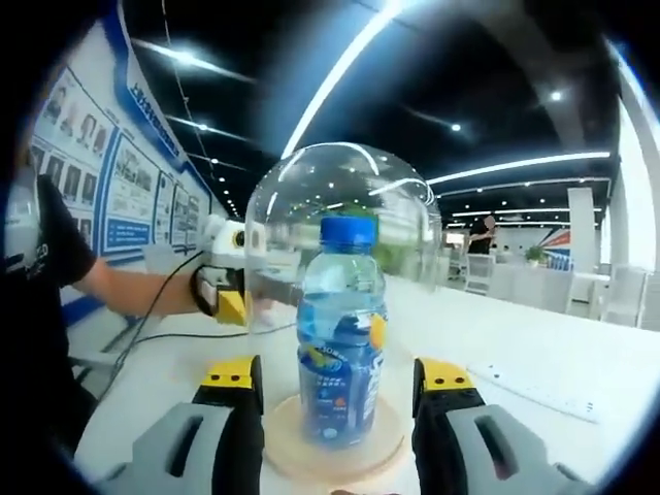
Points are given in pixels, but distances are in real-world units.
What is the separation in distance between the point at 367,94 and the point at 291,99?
0.99m

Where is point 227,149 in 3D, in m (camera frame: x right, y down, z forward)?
(-2.139, -2.030, 3.454)

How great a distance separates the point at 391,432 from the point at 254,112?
11.466 feet

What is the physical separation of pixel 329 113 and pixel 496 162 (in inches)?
118.14

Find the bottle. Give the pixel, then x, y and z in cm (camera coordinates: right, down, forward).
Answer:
[342,331], at (0.3, 4.9, 13.2)

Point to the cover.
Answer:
[310,186]

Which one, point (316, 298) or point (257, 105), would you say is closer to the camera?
point (316, 298)

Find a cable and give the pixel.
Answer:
[138, 329]

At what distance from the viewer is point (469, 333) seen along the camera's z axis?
17.81 inches

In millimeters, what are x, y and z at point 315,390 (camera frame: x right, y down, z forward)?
(-17, 100, 138)

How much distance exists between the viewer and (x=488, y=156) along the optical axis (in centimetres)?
282.3

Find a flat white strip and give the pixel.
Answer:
[536,392]

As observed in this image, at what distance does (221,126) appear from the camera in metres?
2.74

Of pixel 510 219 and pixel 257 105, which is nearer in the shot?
pixel 257 105

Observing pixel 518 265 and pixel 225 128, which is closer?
pixel 518 265

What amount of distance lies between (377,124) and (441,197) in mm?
2851

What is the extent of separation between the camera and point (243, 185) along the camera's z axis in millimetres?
5241

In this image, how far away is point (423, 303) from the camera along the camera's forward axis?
2.495 feet

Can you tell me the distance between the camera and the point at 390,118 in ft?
8.58

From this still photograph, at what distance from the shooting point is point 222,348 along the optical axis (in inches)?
13.55

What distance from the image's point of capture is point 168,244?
2644 mm
